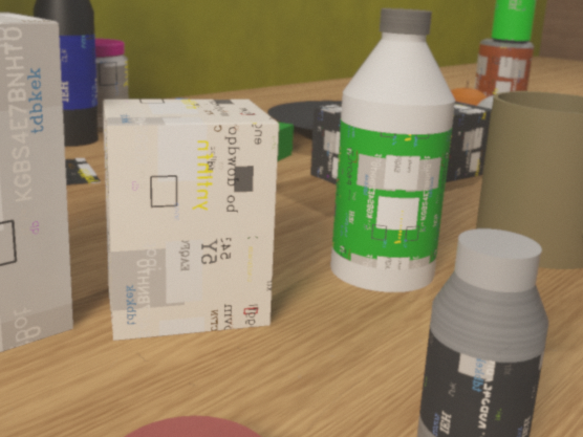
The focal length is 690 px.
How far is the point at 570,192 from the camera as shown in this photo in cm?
45.6

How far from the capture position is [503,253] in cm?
24.9

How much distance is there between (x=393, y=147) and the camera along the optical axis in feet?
1.304

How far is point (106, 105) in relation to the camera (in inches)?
14.24

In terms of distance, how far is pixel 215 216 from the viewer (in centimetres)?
34.9

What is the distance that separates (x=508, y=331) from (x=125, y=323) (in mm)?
195

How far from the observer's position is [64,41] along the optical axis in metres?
0.688

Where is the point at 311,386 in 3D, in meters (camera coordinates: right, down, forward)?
(0.010, 0.078, 0.327)

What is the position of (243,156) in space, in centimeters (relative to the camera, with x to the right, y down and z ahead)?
(-2.4, -3.1, 34.3)

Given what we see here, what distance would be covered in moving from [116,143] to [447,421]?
189 millimetres

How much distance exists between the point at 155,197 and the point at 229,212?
0.038 m

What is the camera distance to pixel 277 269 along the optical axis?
0.452 metres

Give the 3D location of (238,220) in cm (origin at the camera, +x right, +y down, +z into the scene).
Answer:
(-2.7, 0.1, 35.4)

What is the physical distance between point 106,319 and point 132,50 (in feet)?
2.152

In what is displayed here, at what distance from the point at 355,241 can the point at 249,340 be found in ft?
0.327

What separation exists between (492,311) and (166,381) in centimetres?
15.7

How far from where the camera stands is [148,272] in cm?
34.9

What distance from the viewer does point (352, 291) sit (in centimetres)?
42.6
